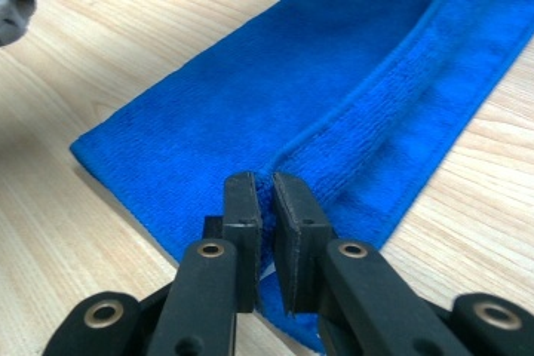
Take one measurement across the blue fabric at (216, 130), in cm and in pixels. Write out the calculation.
Real size: about 21.3 cm
Edges: (75, 141), (473, 112)
Size in the image = sqrt((473 - 75)^2 + (141 - 112)^2) = 399 px
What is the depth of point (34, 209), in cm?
16.1
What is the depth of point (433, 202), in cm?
14.3
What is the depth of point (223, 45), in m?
0.22
